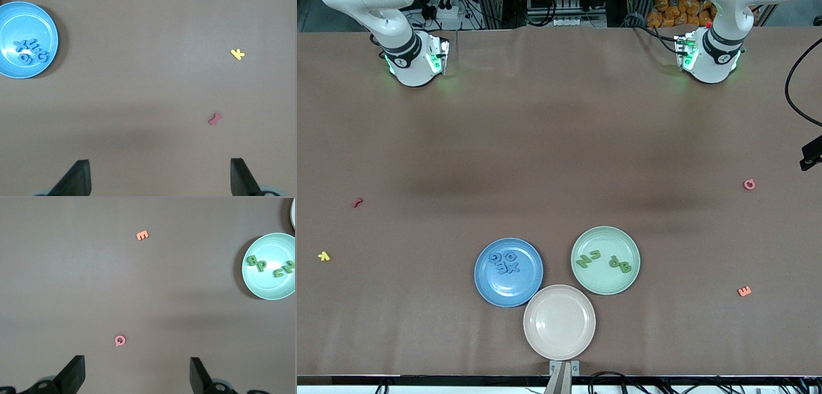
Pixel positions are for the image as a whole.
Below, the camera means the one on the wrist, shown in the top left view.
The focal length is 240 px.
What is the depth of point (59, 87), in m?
0.635
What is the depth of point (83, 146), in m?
0.637
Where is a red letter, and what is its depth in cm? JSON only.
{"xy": [213, 119], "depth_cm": 63.3}
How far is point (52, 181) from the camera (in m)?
0.638
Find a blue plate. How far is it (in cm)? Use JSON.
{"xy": [2, 26], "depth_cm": 62.4}
